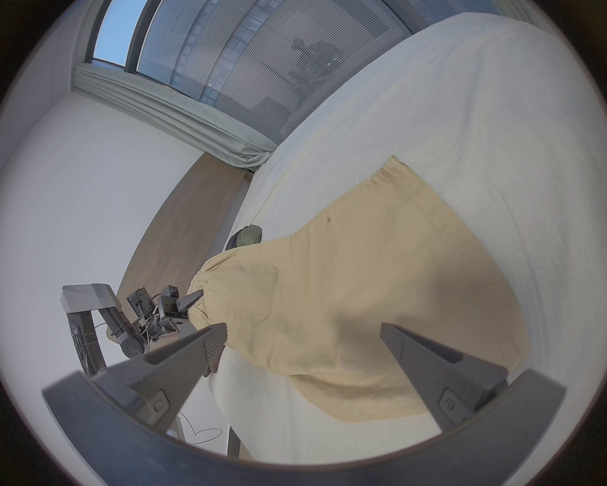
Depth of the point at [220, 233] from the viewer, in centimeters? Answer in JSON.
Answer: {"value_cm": 101.2}
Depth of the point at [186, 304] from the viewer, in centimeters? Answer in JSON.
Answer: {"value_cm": 27.9}
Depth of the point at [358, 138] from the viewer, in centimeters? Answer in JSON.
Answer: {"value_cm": 30.1}
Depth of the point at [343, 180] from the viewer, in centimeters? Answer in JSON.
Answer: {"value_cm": 28.2}
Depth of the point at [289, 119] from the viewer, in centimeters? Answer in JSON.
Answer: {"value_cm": 103.9}
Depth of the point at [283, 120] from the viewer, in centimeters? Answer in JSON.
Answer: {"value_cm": 104.8}
